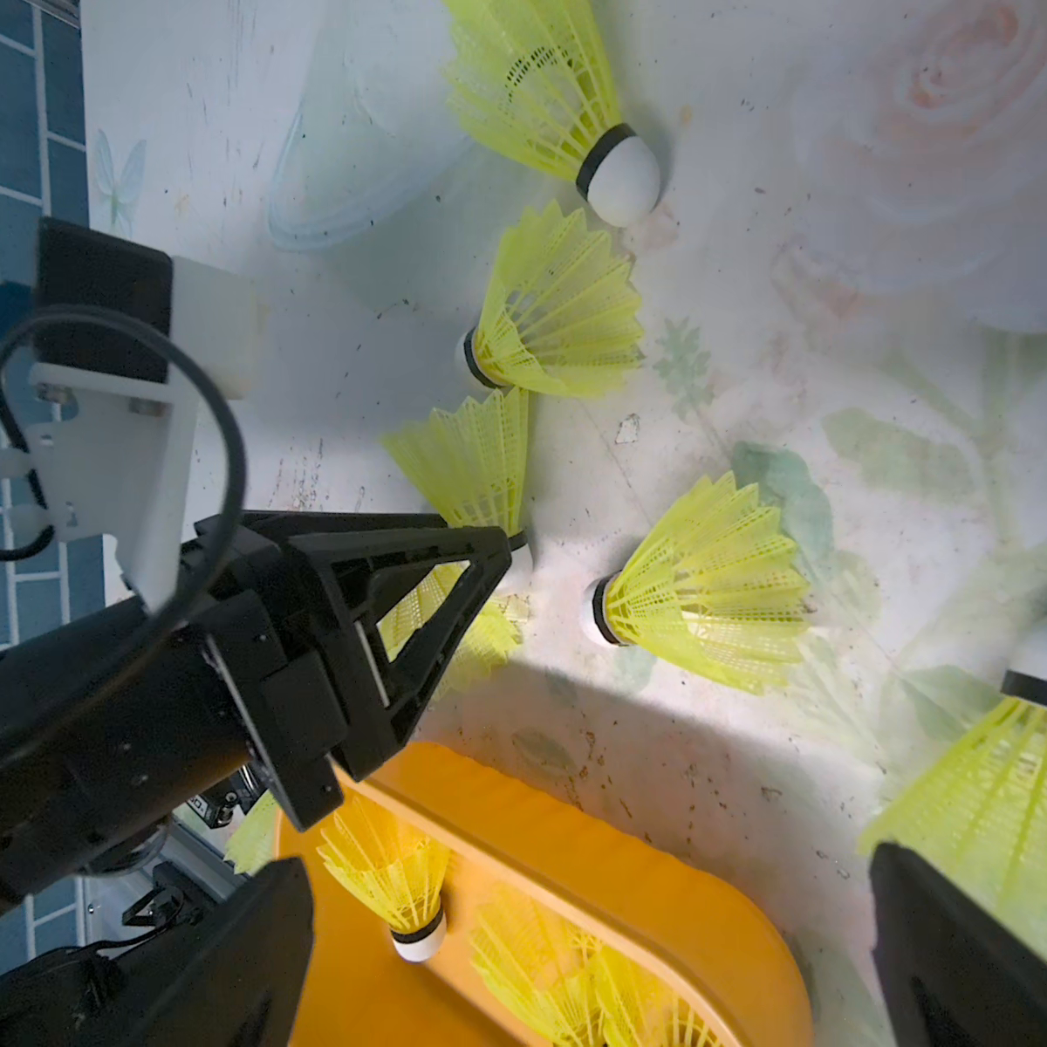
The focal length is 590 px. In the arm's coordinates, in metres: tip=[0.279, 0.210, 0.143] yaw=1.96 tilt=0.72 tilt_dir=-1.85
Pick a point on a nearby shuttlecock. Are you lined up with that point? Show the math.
Nearby shuttlecock: pixel (1042, 817)
Spot straight below the gripper: (792, 683)
Gap right in the picture ≈ 0.067 m
Gap up in the picture ≈ -0.011 m
Picture right, in the arm's axes = (cos(yaw), sin(yaw)) = (cos(1.96), sin(1.96)) = (-0.379, 0.925)
Picture up, in the arm's axes = (-sin(yaw), cos(yaw)) = (-0.925, -0.379)
Move = gap right * picture right + gap up * picture up = 0.067 * (-0.379, 0.925) + (-0.011) * (-0.925, -0.379) = (-0.015, 0.066) m
New position = tip + move = (0.279, 0.210) + (-0.015, 0.066) = (0.264, 0.276) m
Distance to move = sqrt((-0.015)^2 + 0.066^2) = 0.068 m
Lined up (within 0.02 m)? 0.068 >= 0.02, so no
